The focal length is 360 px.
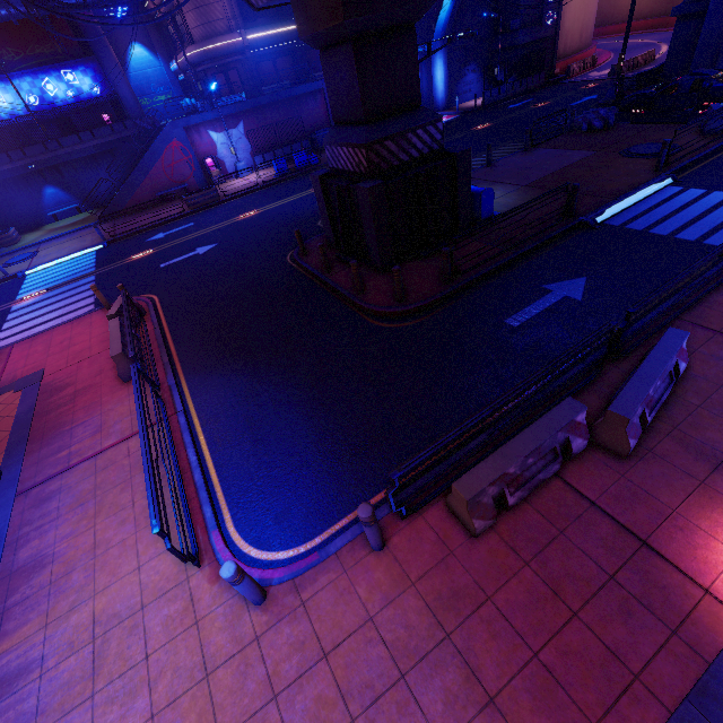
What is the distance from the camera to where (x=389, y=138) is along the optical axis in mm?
10688

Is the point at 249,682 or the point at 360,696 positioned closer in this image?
the point at 360,696

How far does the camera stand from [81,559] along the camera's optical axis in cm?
627

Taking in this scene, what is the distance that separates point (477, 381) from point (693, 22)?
107 feet

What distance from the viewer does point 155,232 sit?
74.1 ft

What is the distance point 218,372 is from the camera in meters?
9.98

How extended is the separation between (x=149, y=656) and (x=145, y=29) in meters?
52.9

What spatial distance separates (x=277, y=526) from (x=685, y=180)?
17849mm

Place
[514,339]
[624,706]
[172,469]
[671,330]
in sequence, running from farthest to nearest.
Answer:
[514,339] > [172,469] > [671,330] > [624,706]

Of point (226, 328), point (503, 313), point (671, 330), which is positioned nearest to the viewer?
point (671, 330)

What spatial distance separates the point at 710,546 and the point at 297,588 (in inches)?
217

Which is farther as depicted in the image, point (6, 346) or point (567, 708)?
point (6, 346)

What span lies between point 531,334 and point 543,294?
1837 millimetres

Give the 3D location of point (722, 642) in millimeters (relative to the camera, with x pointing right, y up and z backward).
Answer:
(3964, -3083, -3971)

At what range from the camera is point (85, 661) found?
5.07 metres

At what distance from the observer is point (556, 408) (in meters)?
5.63

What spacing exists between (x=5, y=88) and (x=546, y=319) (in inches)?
1775

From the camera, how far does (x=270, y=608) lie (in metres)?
5.11

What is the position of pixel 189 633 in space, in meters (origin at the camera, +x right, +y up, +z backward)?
(-2.42, -3.81, -5.07)

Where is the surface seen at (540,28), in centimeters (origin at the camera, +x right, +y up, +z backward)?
(1618, 3005, -3266)

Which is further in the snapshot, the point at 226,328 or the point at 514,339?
the point at 226,328

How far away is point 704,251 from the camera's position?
9766mm

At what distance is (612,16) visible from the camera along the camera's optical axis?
58.6 metres
